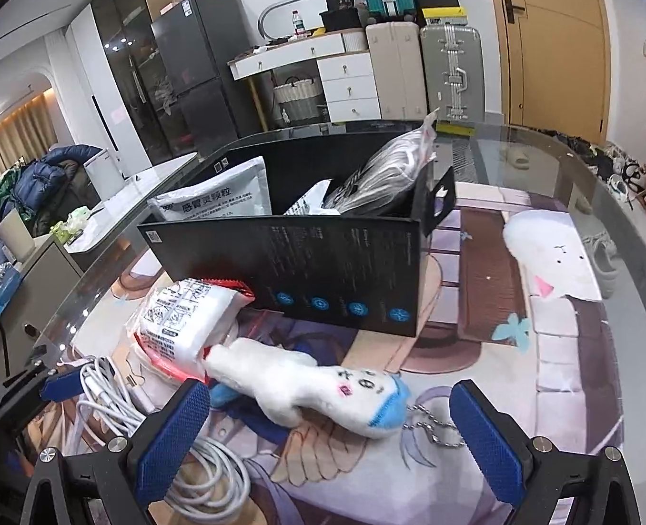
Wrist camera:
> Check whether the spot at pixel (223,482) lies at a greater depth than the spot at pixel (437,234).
no
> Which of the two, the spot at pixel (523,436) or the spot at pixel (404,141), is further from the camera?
spot at pixel (404,141)
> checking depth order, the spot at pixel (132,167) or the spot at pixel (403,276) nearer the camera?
spot at pixel (403,276)
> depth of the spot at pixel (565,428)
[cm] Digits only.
8.6
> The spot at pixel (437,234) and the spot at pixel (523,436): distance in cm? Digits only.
17.0
